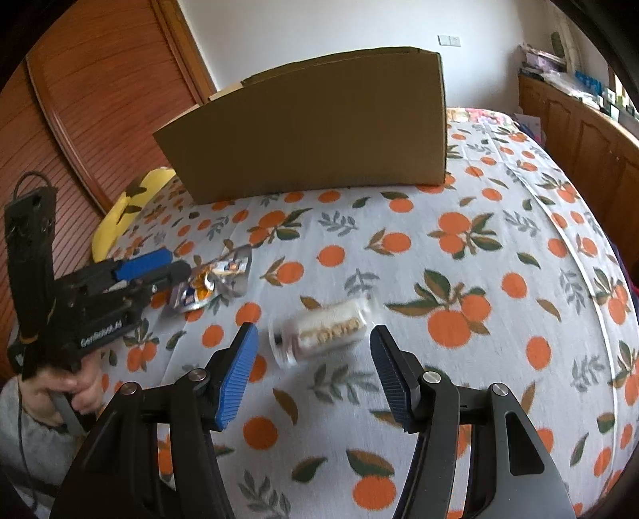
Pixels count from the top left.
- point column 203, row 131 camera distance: 204 mm
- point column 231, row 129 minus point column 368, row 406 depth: 91 mm
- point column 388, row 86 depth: 139 mm
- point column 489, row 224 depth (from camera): 155 mm
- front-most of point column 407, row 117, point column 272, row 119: point column 407, row 117
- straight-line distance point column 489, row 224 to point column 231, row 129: 240 mm
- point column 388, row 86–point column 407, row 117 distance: 29 mm
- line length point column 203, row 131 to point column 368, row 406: 266 mm
